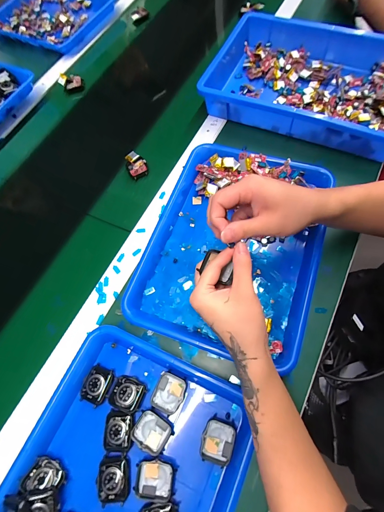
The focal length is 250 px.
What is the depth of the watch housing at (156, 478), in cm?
30.2
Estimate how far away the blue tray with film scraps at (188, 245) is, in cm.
39.6
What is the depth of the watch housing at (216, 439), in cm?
31.1
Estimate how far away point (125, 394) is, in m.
0.323
